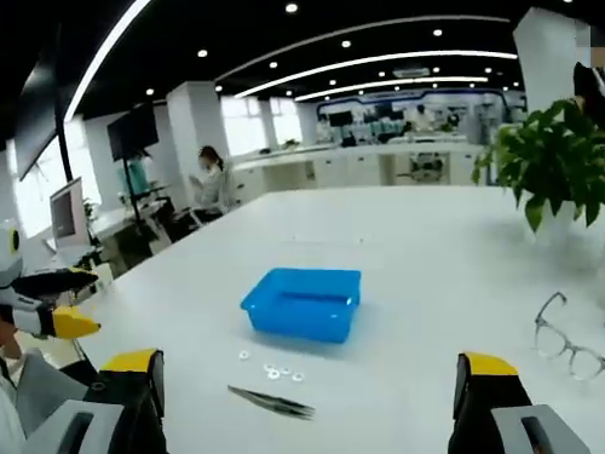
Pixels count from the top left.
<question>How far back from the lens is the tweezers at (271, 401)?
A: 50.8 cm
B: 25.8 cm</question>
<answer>B</answer>
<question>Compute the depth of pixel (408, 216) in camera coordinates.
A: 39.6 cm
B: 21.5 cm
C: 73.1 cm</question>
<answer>C</answer>
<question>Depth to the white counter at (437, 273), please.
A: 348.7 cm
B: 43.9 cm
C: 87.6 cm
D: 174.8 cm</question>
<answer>B</answer>
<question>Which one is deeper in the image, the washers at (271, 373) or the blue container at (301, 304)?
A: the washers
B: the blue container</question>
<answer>B</answer>
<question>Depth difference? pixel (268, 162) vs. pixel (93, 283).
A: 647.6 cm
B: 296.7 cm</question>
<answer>B</answer>
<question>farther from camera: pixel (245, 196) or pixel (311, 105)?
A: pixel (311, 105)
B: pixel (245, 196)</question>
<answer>A</answer>
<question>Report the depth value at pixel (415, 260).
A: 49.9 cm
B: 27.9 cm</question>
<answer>A</answer>
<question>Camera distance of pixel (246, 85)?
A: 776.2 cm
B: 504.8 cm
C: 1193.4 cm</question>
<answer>B</answer>
